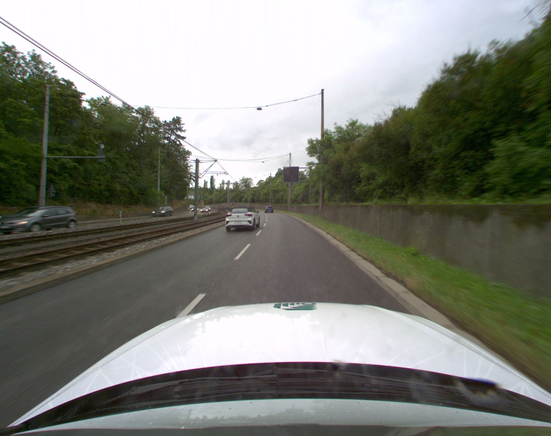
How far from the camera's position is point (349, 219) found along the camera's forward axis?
13.3m

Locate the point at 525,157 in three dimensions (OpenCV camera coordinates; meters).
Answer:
(4.78, -1.14, 4.60)

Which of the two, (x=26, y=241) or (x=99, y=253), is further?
(x=26, y=241)

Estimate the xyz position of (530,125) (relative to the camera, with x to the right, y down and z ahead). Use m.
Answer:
(5.54, -1.97, 5.18)

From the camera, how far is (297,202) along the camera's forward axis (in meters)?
46.9

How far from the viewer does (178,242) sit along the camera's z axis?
11.7 metres

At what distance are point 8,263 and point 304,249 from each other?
28.5 ft

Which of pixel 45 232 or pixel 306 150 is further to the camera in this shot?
pixel 306 150

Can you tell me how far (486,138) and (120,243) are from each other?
1458 cm

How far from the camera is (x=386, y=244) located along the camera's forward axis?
293 inches

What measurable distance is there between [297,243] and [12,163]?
2385 centimetres

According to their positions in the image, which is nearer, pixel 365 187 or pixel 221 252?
pixel 221 252

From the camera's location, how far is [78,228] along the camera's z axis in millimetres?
17135

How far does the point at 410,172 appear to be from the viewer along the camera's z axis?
11.8 meters

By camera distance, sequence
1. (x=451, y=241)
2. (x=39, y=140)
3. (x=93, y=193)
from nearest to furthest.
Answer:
(x=451, y=241) < (x=39, y=140) < (x=93, y=193)

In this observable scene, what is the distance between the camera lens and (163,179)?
5881 centimetres

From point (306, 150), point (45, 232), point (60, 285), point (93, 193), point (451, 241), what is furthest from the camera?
point (93, 193)

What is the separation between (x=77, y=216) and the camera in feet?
61.3

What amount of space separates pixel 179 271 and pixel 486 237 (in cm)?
647

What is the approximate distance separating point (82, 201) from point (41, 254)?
2553 centimetres

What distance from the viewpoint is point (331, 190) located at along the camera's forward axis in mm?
25181

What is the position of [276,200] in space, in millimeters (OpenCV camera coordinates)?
(705, -5367, 77952)

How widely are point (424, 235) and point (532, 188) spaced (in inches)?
86.8
